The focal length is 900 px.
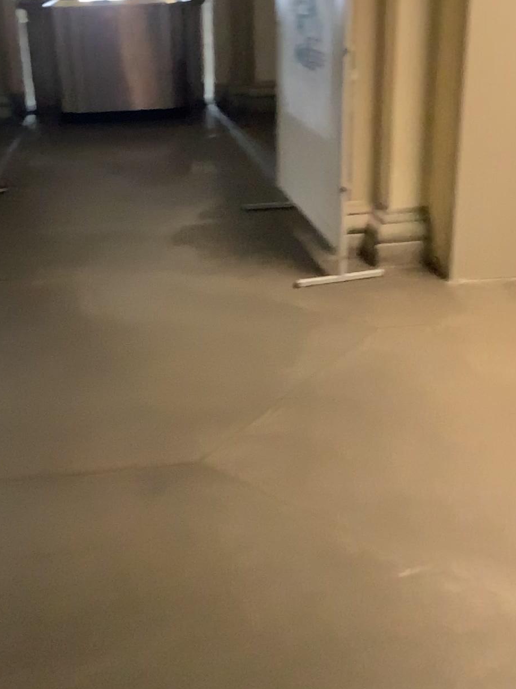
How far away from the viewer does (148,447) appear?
2.87 m

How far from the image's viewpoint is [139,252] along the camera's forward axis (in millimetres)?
4539

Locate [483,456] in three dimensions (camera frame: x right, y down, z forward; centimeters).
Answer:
(68, 34, 281)

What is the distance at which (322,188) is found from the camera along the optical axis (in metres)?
4.55

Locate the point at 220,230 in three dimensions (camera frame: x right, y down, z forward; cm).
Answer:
(-20, -61, 481)

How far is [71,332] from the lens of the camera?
3.67m

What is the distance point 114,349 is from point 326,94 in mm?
1748

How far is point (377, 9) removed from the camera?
4040 millimetres

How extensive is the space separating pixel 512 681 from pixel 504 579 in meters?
0.33

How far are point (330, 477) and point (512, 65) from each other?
205cm

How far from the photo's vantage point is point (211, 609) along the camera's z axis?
2.22m

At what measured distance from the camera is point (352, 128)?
4259mm

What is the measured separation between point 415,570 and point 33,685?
96 cm

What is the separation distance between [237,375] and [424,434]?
0.74 meters

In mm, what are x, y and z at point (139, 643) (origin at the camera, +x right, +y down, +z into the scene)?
(-272, 680, 2118)

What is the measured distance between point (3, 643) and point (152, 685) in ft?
1.23

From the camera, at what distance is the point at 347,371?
132 inches

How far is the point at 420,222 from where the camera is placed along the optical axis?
429 cm
